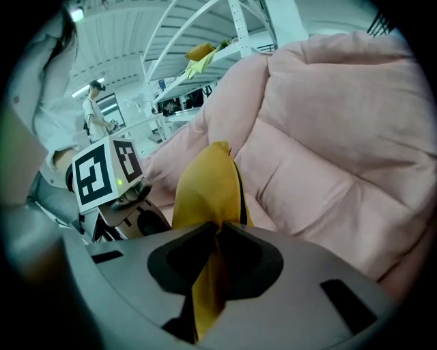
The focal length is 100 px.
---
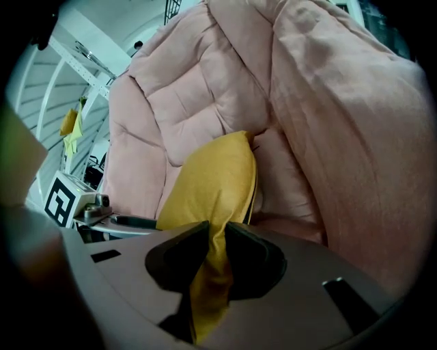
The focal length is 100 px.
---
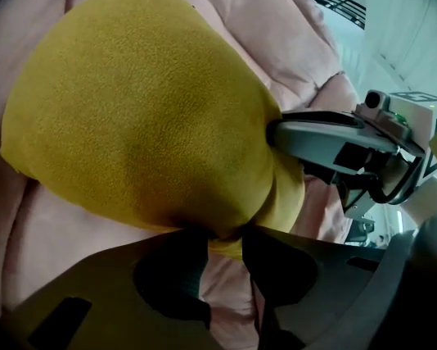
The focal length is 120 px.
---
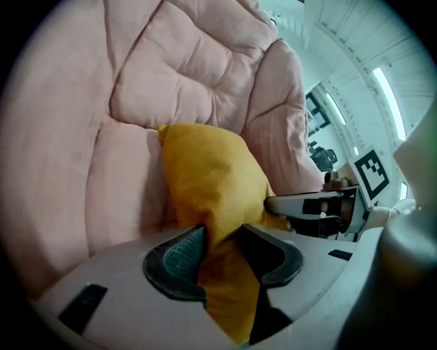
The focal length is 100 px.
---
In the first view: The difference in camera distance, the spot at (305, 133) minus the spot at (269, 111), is -5.7cm.
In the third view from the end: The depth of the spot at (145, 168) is 27.1cm.
